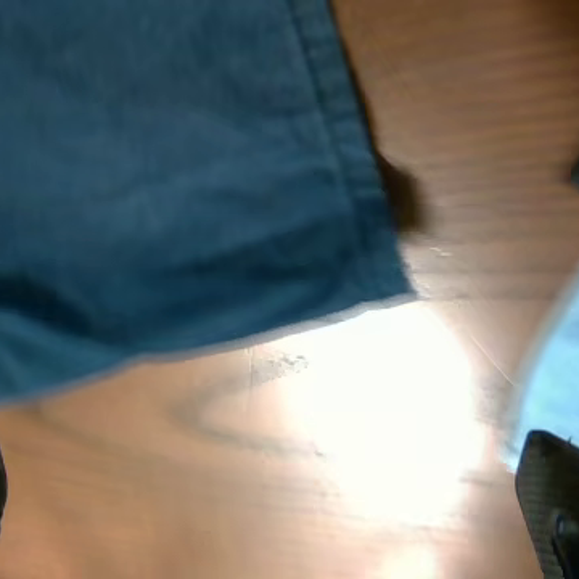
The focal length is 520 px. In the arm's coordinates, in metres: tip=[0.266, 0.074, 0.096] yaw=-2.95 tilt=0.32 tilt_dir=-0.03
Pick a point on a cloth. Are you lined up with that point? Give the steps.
Cloth: at (66, 193)
Spot straight below the gripper: (352, 282)
Error right in the picture ≈ -0.123 m
Error up in the picture ≈ 0.025 m
Picture right, in the arm's axes = (cos(yaw), sin(yaw)) = (cos(-2.95), sin(-2.95)) = (-0.982, -0.190)
Picture up, in the arm's axes = (-sin(yaw), cos(yaw)) = (0.190, -0.982)
Move = error right × picture right + error up × picture up = -0.123 × (-0.982, -0.190) + 0.025 × (0.190, -0.982) = (0.126, -0.001) m
Goal = tip + move = (0.266, 0.074) + (0.126, -0.001) = (0.392, 0.073) m
Length of the move = √(0.126² + (-0.001)²) = 0.126 m
Lined up (within 0.02 m)? 0.126 ≥ 0.02, so no
